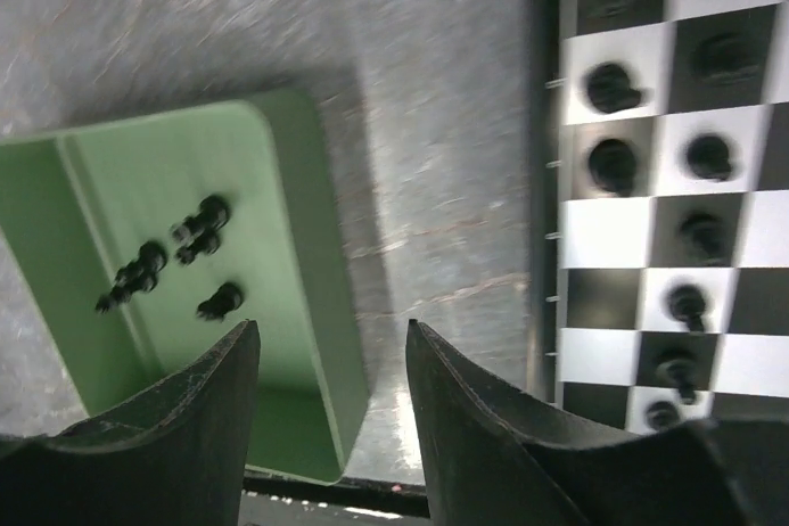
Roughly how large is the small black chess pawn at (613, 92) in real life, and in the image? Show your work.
True size ≈ 1.9 cm
Edges: (594, 68), (625, 108)
Size in pixels = √((625 - 594)² + (108 - 68)²) = 51 px
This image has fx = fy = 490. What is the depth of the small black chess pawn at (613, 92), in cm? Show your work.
Distance = focal length × true size / size in pixels = 490 × 1.9 / 51 = 18.3 cm
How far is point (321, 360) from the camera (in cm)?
23.8
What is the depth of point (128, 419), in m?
0.08
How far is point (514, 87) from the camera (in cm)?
20.8
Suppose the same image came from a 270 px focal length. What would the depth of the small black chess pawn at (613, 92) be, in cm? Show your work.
Distance = focal length × true size / size in pixels = 270 × 1.9 / 51 = 10.1 cm
